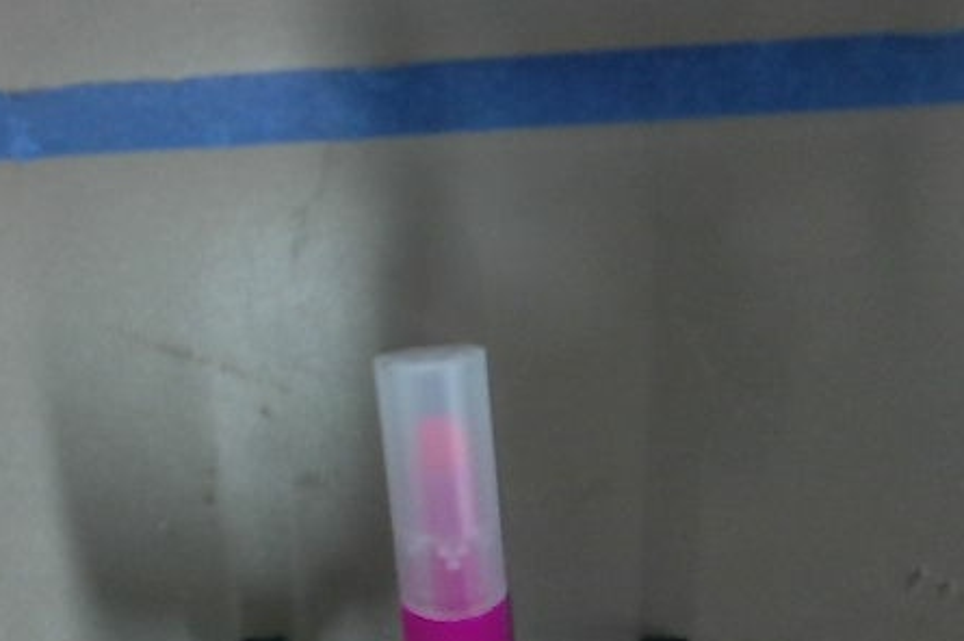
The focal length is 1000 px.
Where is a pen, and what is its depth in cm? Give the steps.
Position in the image: (434, 393)
Endpoints: (401, 604), (507, 594)
Size in pixels = √((507 − 401)² + (604 − 594)²) = 106 px
True size ≈ 1.5 cm
Depth = focal length × true size ÷ size in pixels = 1000 × 1.5 ÷ 106 = 14.2 cm
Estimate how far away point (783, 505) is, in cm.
14.5
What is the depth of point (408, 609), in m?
0.15
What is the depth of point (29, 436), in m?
0.15
